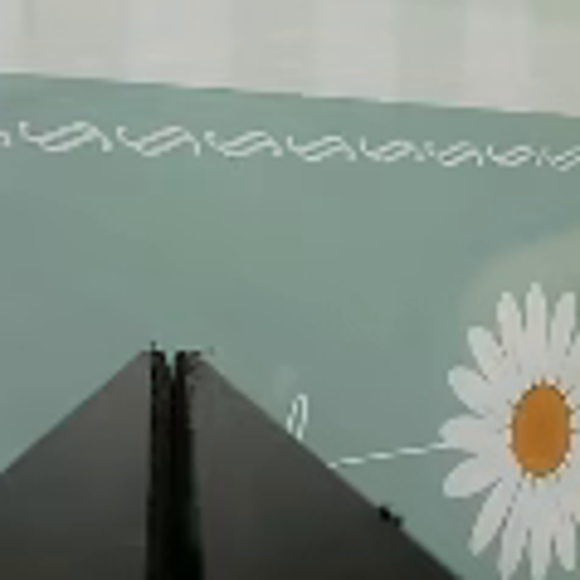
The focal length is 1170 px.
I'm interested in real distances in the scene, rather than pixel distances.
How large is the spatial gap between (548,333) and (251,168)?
0.166 meters

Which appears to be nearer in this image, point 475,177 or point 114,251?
point 114,251

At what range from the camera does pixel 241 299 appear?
394 mm

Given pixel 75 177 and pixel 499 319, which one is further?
pixel 499 319

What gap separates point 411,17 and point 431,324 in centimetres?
11.6

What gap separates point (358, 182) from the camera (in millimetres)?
426

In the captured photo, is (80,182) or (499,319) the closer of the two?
(80,182)

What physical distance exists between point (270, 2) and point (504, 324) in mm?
165

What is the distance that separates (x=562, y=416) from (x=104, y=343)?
0.223 m

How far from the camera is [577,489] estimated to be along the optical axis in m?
0.509

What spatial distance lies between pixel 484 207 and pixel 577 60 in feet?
0.278

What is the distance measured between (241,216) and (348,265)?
0.051 meters

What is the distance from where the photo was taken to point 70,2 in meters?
0.349

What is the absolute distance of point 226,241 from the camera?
38.9cm

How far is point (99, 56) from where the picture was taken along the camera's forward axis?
1.168 feet

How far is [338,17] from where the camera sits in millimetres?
417

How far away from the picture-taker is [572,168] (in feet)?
1.643

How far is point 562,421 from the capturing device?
50.2 centimetres

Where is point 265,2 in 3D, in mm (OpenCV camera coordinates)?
(-8, -98, 396)

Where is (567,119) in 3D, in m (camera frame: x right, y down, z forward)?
(0.116, -0.072, 0.498)

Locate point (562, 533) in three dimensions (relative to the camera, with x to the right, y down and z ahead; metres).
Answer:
(0.112, 0.101, 0.504)
